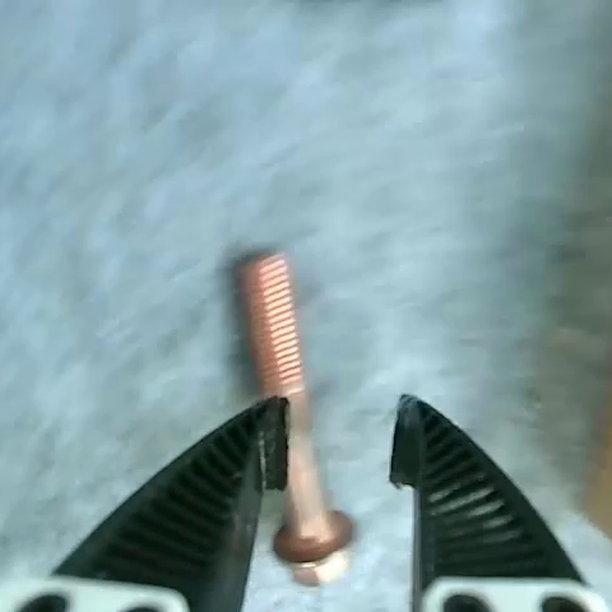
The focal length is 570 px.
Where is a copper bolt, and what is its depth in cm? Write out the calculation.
Pixel: (313, 541)
Opposite edges: (280, 255), (319, 583)
Span in pixels = √((319 − 280)² + (583 − 255)²) = 330 px
True span ≈ 7.9 cm
Depth = focal length × true span / span in pixels = 570 × 7.9 / 330 = 13.6 cm
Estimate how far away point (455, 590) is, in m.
0.074
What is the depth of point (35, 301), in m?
0.115
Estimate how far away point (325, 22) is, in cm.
11.7
